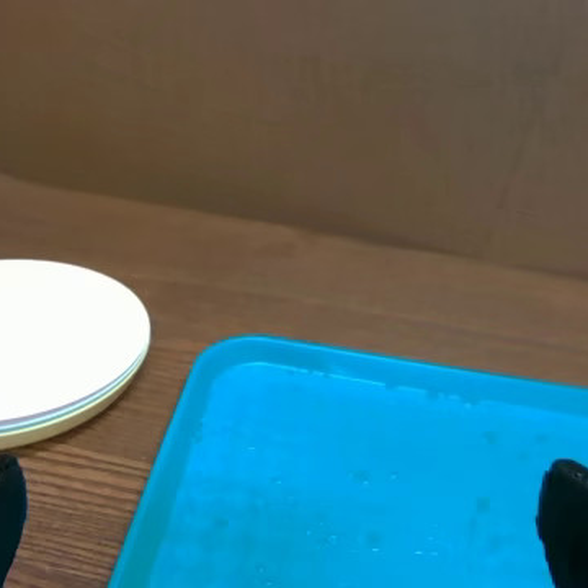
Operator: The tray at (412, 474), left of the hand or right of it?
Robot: Hmm, right.
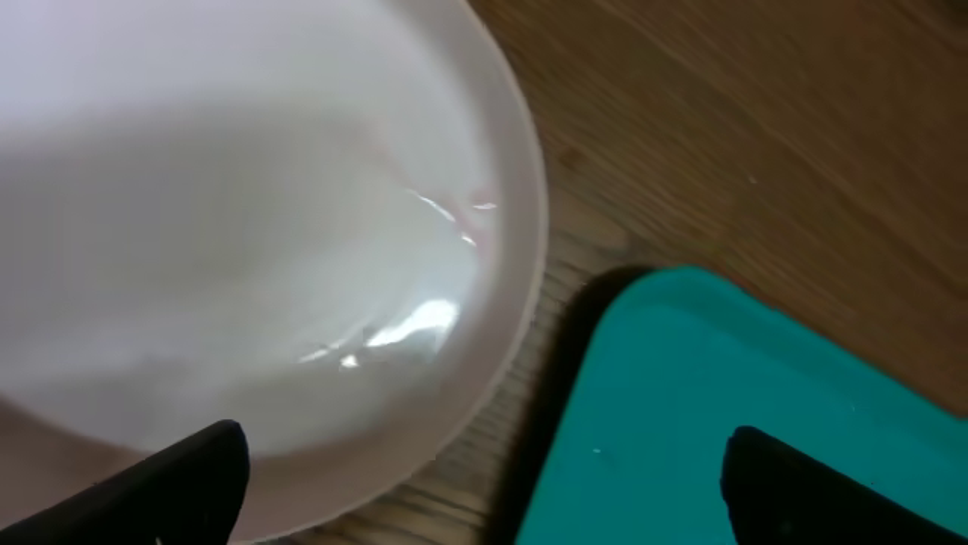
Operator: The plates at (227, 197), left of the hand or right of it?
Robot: Hmm, left.
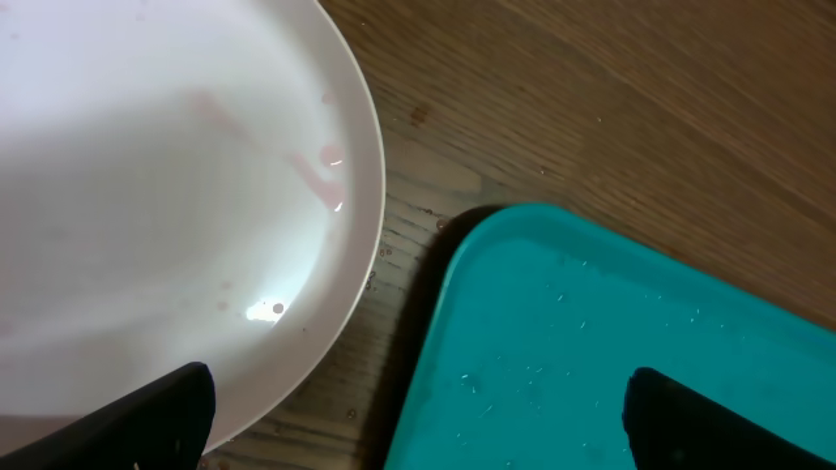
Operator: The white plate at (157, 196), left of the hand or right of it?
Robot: Hmm, left.
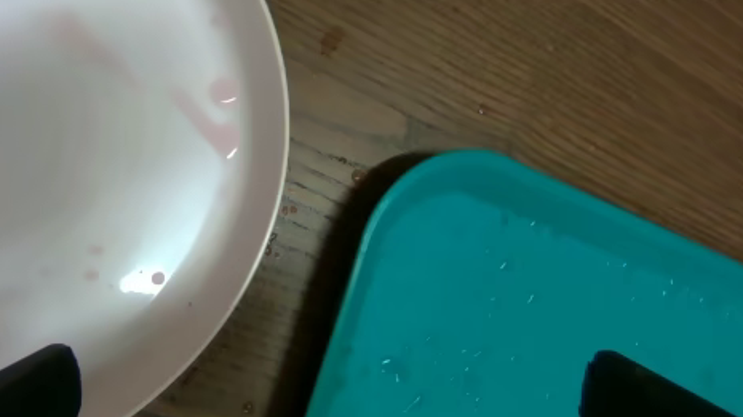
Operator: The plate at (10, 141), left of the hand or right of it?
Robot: Hmm, left.
